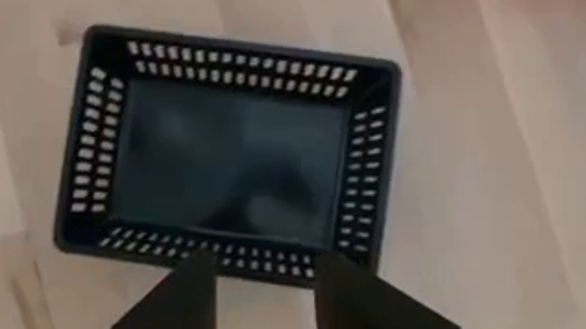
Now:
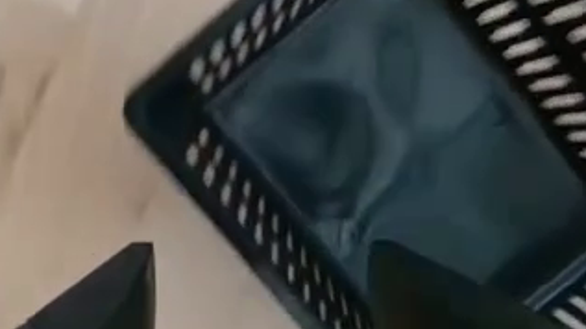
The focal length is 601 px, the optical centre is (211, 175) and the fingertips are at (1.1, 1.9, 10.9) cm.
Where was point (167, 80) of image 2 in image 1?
[66, 218]
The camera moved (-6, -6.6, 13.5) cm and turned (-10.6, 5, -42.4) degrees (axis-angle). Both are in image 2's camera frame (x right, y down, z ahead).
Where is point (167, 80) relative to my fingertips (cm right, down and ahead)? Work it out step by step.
Same point in image 1: (66, 218)
Lens distortion: small
With the camera's turn undone = (66, 218) rotated by (10.6, -5, 42.4) degrees = (60, -18)
Shift in x = 60 - 167 = -107 px
Pixels from centre = 60 - 211 = -151 px
Depth = (focal length · move right - pixels from centre · move ahead) / shift = (601 · (-6) - (-151) · 13.5) / (-107) = (-3606 - (-2038.5)) / (-107) = -1567.5 / (-107) = 14.6 cm
Right of the camera = (x - centre x) · depth / focal length = (167 - 211) · 14.6 / 601 = -1.1 cm
Down from the camera = (y - centre y) · depth / focal length = (80 - 175) · 14.6 / 601 = -2.3 cm
From the fingertips = (right, down, depth) - fingertips = (-1.1, -2.3, 14.6) - (1.1, 1.9, 10.9) = (-2.2, -4.2, 3.7) cm
Between the fingers? no
